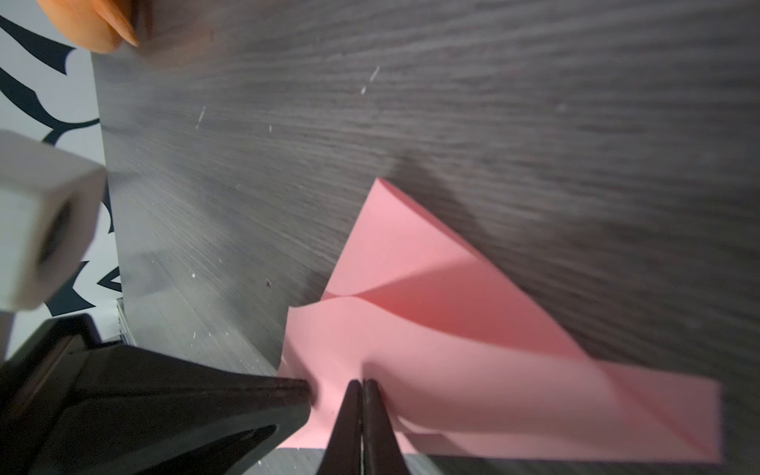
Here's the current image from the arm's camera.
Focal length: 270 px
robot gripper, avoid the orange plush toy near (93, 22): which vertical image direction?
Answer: down
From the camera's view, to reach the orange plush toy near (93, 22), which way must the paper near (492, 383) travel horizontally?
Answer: left
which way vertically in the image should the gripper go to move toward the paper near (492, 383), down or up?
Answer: up
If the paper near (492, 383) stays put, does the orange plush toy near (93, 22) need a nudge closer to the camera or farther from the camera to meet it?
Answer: closer
